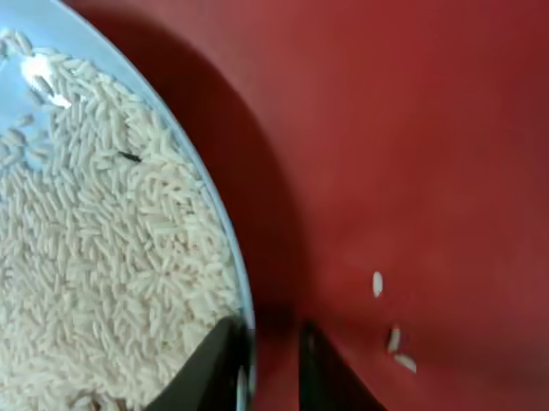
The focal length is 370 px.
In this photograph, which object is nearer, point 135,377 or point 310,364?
point 310,364

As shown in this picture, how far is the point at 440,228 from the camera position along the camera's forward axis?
9.6 cm

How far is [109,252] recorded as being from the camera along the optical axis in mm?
108

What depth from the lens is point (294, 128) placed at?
0.10 meters

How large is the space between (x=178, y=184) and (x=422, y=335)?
0.08 meters

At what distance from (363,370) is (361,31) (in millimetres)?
91

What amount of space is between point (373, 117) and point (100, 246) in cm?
8.5

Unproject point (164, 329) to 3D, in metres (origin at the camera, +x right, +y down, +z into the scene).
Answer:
(-0.032, 0.036, 0.106)

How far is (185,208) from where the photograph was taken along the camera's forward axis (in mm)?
102

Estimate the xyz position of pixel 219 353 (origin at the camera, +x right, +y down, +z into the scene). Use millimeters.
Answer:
(-11, 30, 74)

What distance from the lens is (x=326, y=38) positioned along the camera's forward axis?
0.09 metres

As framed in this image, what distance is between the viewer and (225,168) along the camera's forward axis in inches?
4.16

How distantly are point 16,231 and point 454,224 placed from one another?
0.417ft

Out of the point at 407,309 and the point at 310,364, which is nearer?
the point at 310,364

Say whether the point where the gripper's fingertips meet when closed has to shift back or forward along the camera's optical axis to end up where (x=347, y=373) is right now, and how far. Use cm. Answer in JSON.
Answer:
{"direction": "back", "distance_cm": 3.0}

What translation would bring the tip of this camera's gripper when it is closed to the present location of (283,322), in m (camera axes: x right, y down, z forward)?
(0.004, 0.000, 0.013)

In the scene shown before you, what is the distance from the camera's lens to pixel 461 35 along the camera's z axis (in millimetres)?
85

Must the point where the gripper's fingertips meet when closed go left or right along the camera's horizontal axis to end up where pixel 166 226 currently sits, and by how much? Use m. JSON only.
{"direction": "left", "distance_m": 0.028}

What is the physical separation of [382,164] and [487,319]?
0.161 ft

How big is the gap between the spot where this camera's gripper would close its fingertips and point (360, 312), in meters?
0.03

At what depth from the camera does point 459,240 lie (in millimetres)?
95

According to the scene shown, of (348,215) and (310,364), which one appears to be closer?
(310,364)

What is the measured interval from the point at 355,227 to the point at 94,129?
0.08 metres

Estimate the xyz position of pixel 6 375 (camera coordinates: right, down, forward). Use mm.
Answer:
(-88, 56, 120)

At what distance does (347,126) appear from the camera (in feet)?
0.32
